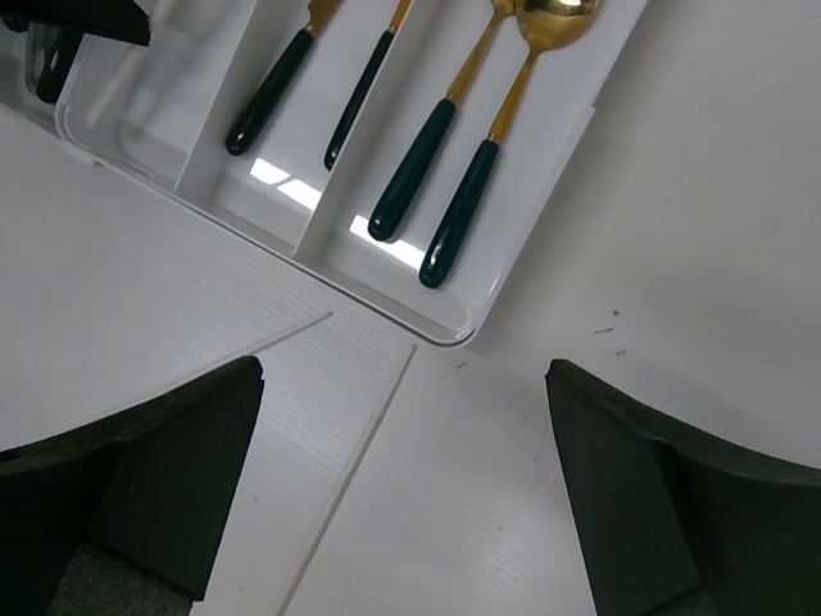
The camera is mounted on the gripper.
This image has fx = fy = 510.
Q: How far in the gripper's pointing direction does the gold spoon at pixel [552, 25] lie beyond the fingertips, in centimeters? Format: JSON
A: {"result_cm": 19.2}
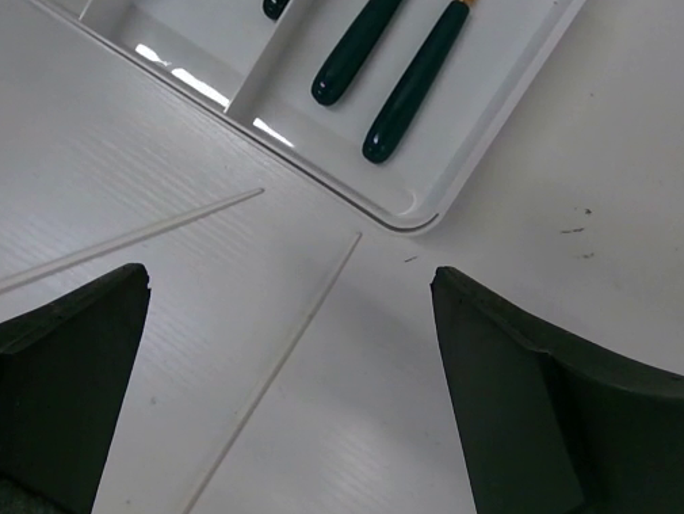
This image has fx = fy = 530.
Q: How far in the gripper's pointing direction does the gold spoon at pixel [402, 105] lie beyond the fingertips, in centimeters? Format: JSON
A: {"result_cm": 11.6}
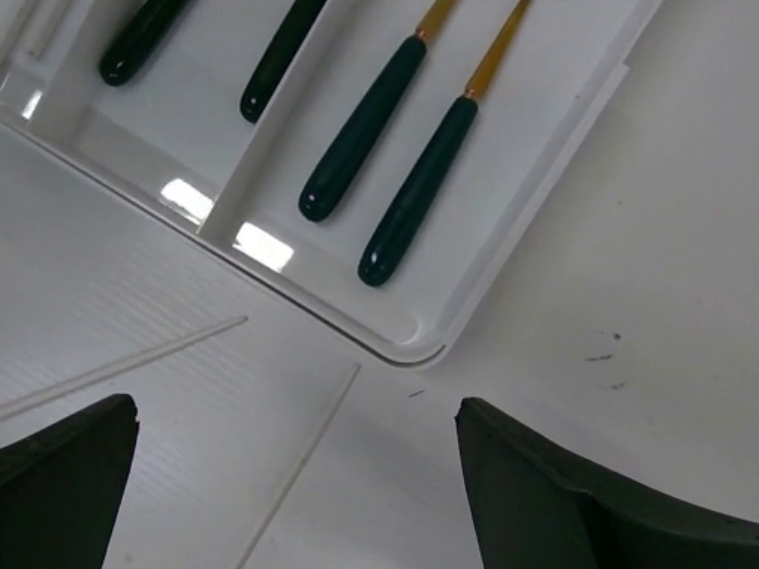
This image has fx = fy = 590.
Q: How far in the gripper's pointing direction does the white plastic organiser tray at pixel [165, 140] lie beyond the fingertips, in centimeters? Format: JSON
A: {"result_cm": 14.7}
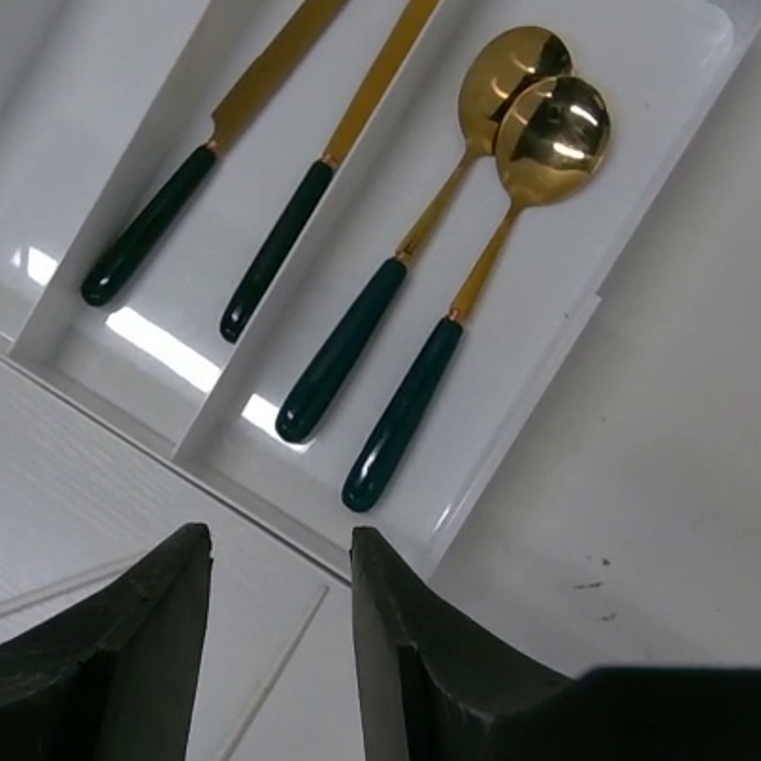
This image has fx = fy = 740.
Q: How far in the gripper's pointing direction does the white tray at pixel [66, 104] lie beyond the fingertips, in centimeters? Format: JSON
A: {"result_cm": 24.3}
